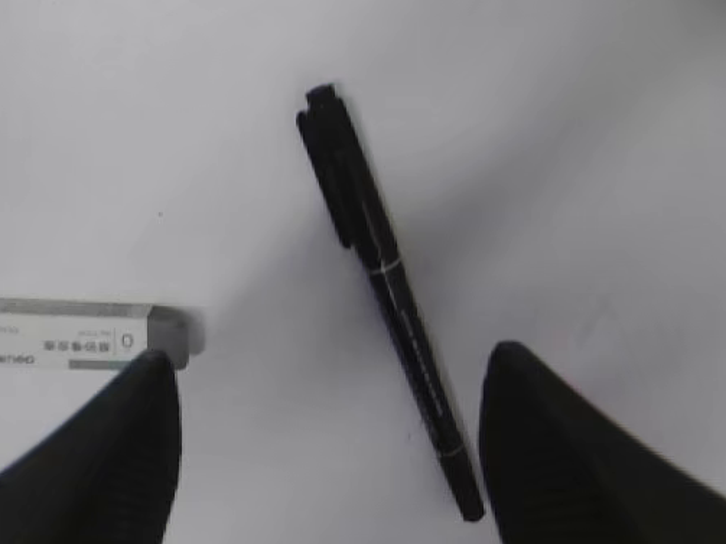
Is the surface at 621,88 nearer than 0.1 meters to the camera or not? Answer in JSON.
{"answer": false}
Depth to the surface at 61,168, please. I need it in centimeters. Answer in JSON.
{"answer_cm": 18.2}
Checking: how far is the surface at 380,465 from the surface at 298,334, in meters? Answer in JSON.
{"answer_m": 0.051}
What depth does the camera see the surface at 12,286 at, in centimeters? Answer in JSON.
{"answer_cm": 19.3}
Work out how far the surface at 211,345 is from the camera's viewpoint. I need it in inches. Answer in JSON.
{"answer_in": 8.0}
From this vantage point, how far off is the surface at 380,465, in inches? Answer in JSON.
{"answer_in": 8.7}
